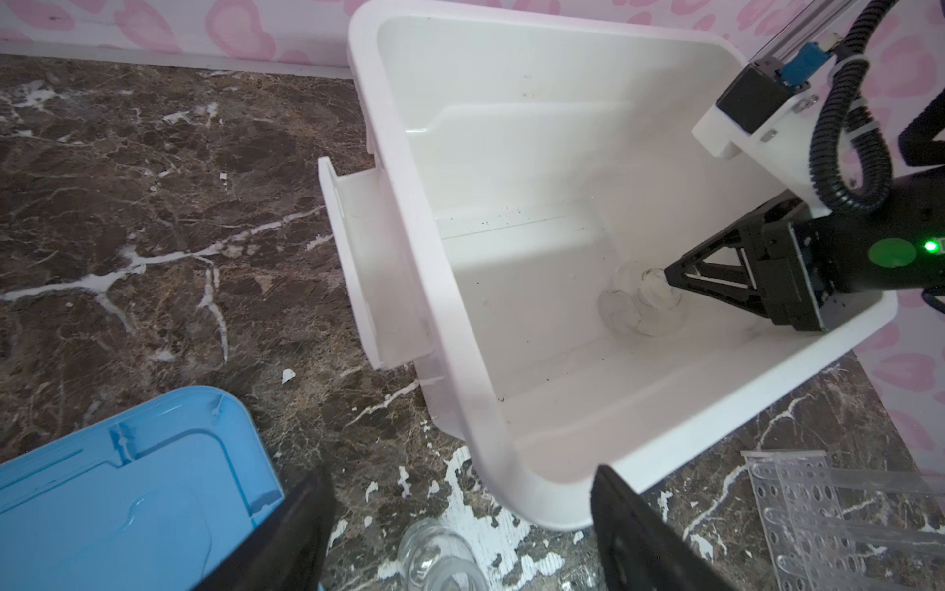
### Euclidean distance, fingertips → the white bin seen at (543, 175)? Measure in mm.
314 mm

